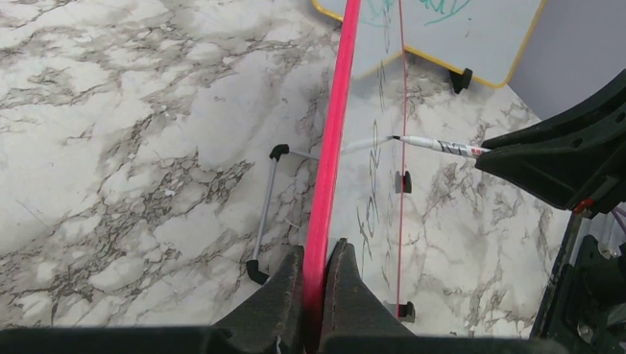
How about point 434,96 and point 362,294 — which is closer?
point 362,294

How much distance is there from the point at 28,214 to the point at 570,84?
2.728 feet

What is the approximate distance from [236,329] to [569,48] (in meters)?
0.83

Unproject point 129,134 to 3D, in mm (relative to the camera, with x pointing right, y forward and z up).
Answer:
(-167, 392, 38)

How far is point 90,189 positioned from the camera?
35.3 centimetres

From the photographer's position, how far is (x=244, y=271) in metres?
0.37

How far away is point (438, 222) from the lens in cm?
51.5

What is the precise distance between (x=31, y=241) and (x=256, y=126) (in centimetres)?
23.1

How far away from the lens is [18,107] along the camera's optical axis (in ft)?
1.18

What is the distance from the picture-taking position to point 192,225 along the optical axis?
0.37 meters

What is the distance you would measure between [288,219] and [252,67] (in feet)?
0.64

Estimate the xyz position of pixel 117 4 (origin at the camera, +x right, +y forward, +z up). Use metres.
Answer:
(-0.204, 0.459, 0.181)

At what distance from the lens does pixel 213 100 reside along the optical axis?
17.79 inches

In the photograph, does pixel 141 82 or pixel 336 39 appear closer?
pixel 141 82

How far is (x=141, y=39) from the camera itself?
450mm

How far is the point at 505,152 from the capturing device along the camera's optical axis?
330mm

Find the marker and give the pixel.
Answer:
(438,145)

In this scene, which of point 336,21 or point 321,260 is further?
point 336,21
